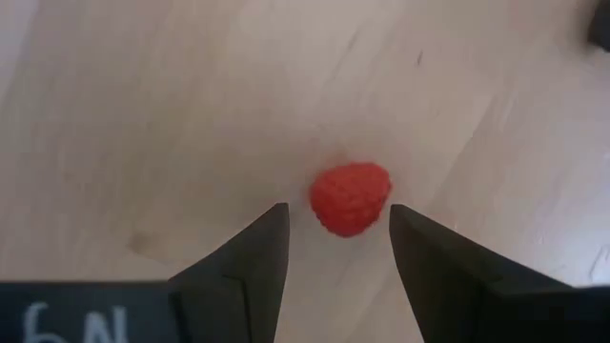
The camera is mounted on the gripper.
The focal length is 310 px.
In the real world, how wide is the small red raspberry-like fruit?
2.8 centimetres.
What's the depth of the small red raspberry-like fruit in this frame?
10.0 centimetres.
